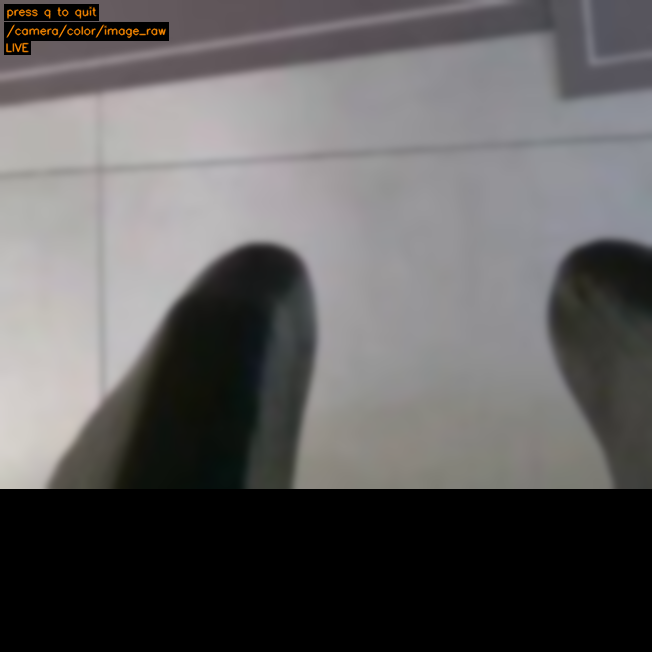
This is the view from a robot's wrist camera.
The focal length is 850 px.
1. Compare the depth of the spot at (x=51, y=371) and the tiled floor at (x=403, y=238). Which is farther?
the spot at (x=51, y=371)
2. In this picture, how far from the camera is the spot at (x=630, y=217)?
approximately 61.5 cm
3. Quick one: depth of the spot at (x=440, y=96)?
approximately 66.7 cm
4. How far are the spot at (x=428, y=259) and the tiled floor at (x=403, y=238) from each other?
approximately 2.7 cm
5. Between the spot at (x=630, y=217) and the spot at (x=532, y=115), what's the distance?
approximately 10.7 cm
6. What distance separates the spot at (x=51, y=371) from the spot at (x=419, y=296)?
approximately 37.2 cm
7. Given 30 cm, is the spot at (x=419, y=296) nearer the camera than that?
no
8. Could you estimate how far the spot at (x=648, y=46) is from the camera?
approximately 60.1 cm
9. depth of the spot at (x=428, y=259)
approximately 67.5 cm
